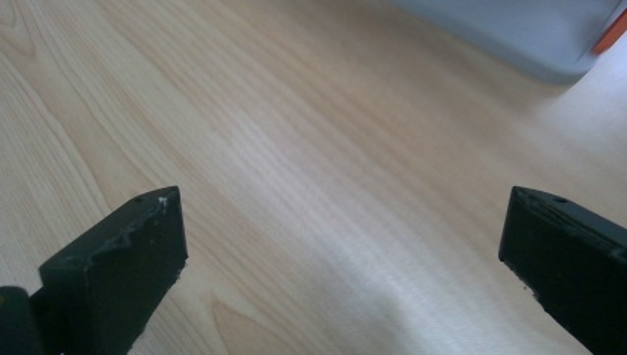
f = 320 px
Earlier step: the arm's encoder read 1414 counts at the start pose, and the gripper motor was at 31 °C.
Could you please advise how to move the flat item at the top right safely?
Grip its edge gently and keep it level.

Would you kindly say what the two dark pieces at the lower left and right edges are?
They appear to be the fingers of the gripper.

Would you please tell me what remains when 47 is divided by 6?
A remainder of 5.

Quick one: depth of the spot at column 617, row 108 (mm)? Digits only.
208

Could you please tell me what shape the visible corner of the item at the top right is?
The visible corner is rounded.

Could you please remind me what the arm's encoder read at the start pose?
The encoder read 1414 counts at the start pose.

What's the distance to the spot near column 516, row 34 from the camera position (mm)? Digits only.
229

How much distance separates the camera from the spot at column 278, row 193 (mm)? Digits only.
175

